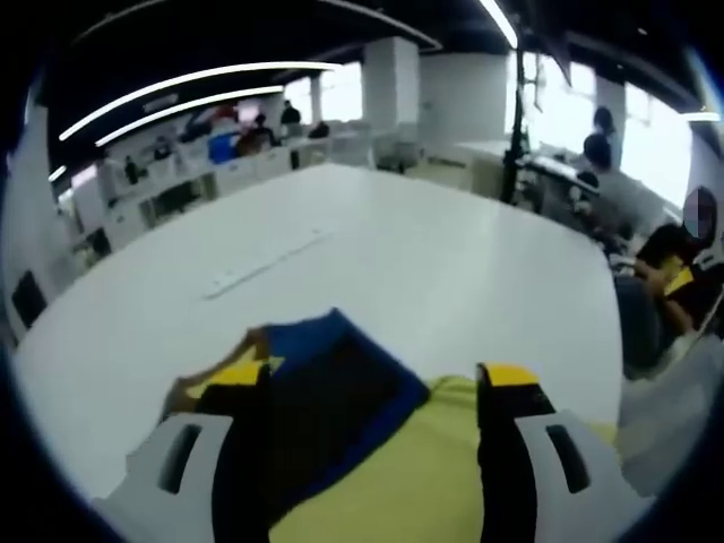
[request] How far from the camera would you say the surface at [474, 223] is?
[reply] 20.2 in
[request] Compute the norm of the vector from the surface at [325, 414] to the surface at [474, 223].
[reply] 19.2 in
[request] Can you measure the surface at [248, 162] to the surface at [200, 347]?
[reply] 84.6 in
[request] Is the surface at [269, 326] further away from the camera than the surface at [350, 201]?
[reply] no
